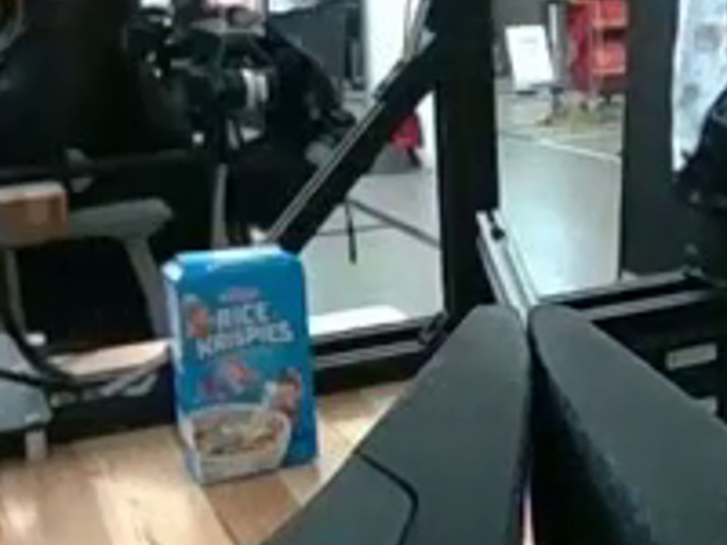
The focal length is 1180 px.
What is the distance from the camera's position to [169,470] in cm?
71.4

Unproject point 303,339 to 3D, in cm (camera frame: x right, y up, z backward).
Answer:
(-3.4, -3.7, -68.7)

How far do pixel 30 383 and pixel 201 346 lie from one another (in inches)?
7.00

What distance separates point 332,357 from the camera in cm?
83.1

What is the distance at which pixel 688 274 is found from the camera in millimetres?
949

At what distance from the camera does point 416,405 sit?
0.274 feet

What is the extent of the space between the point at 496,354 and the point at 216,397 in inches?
23.38

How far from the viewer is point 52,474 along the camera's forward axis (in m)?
0.72

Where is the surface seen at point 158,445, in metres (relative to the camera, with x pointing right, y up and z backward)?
(-0.127, -0.106, -0.754)

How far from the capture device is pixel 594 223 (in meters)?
4.02

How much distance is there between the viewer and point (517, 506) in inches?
2.81

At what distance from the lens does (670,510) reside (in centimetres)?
6.8

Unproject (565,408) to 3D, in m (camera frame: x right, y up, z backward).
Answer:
(0.014, -0.010, -0.085)

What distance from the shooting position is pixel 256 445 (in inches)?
27.12
